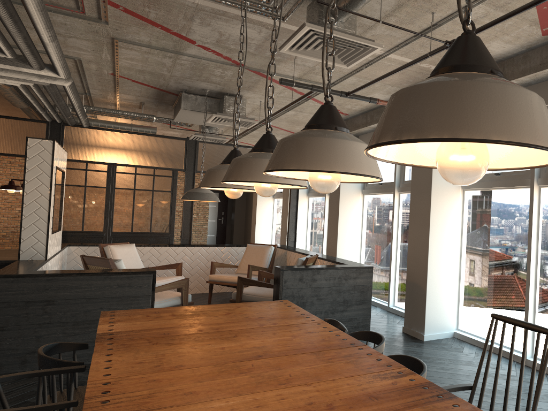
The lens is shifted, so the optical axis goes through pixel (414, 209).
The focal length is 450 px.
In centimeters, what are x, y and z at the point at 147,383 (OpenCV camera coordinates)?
(-99, 64, 164)

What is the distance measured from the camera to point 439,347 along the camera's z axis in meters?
5.07

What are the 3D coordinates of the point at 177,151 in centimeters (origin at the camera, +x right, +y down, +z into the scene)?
(-433, -107, 810)

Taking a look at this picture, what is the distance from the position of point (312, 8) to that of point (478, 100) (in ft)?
10.3

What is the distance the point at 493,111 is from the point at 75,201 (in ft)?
32.1

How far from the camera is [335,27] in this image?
3289mm

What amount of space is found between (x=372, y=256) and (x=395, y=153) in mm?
6796

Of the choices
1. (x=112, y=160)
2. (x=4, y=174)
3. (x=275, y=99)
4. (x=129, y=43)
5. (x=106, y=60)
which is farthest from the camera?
(x=4, y=174)

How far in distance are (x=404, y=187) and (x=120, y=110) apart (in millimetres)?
4648

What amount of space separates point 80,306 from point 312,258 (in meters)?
2.45

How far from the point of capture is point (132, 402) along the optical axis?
1.47 m

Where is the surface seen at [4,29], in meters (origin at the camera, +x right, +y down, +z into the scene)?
(-4.01, -1.76, 4.34)

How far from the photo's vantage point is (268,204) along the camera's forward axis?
1253 cm

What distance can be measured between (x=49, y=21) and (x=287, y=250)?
4.96 metres

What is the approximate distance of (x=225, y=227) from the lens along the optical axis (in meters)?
15.4

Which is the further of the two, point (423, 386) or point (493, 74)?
point (423, 386)

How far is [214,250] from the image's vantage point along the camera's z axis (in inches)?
305

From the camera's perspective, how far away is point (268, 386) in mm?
1665

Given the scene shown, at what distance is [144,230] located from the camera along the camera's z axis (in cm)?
872

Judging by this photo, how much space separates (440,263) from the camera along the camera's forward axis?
5414 millimetres

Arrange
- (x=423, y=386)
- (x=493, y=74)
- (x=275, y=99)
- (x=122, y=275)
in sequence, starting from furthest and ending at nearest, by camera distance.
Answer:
(x=275, y=99), (x=122, y=275), (x=423, y=386), (x=493, y=74)

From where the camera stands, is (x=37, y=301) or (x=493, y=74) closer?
(x=493, y=74)

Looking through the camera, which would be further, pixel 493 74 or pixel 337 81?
pixel 337 81
